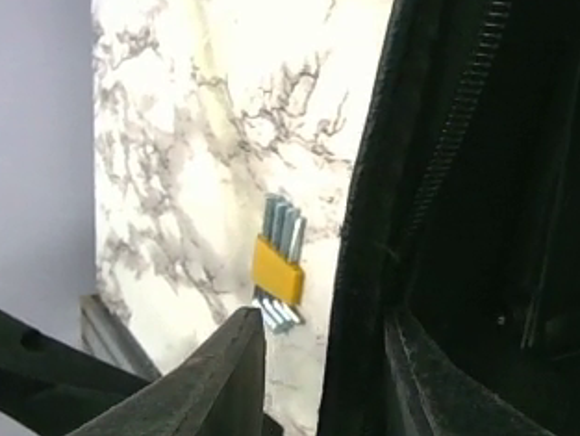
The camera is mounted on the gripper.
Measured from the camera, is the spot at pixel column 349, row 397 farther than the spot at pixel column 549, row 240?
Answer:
nope
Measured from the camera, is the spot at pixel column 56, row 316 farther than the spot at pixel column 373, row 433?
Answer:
yep
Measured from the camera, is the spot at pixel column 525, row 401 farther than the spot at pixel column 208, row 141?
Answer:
nope
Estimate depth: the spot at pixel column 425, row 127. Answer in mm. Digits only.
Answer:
130
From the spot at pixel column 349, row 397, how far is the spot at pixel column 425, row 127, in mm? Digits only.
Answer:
54
